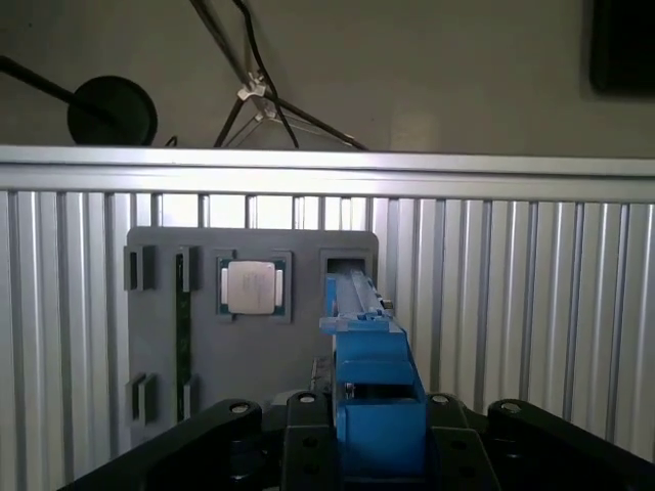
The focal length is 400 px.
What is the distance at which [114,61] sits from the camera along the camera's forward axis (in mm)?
1137

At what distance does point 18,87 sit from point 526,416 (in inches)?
59.20

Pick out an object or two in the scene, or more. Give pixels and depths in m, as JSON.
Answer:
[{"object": "tray", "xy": [298, 348], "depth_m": 0.336}]

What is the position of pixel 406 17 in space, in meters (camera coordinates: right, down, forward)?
(0.219, -0.653, 1.128)

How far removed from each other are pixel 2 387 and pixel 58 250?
0.13 metres

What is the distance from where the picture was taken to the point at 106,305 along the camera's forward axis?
0.34 meters

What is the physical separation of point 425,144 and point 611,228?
85.7 centimetres

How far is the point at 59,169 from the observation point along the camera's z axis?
0.33m

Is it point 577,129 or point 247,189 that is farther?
point 577,129

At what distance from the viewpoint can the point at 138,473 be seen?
0.07 m

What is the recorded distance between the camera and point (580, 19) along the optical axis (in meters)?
1.14

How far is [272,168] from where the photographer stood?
0.33m

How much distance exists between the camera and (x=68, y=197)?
332mm

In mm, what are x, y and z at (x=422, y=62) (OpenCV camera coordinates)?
(265, -528, 1138)

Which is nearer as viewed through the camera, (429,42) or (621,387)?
(621,387)

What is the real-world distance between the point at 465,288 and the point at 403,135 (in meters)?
0.89

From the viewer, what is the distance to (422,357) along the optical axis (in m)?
0.35

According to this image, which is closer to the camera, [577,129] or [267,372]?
[267,372]
